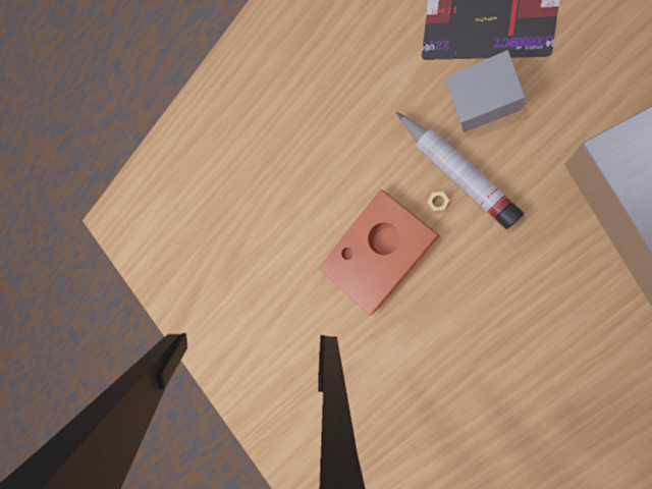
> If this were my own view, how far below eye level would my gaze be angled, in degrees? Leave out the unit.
69
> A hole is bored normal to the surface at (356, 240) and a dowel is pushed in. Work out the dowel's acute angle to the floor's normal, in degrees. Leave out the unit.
0
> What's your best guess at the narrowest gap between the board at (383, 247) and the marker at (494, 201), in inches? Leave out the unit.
1.3
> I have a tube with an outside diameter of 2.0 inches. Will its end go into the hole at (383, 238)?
no
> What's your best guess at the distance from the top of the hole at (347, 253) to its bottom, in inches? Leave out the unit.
0.3
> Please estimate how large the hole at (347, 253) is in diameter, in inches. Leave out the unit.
0.4
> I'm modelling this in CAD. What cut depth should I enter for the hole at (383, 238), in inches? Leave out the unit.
0.5
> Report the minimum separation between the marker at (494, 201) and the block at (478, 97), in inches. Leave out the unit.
0.5
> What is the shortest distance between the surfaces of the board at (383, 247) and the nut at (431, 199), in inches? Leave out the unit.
0.4
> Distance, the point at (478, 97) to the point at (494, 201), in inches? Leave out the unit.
2.6
